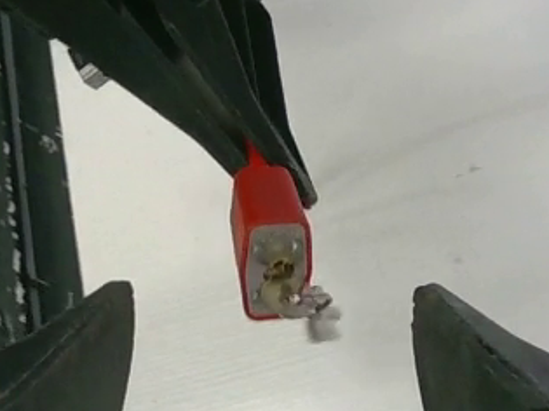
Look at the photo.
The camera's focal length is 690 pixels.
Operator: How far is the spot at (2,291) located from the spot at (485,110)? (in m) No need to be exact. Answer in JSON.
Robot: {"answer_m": 0.35}
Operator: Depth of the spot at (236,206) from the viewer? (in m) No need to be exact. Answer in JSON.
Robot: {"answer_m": 0.19}
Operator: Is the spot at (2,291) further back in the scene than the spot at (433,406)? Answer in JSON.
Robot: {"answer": true}
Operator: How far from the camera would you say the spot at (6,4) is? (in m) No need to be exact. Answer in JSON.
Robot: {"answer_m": 0.18}
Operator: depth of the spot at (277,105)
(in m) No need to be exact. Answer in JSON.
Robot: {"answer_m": 0.24}
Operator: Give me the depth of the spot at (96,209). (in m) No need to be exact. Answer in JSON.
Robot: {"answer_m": 0.48}
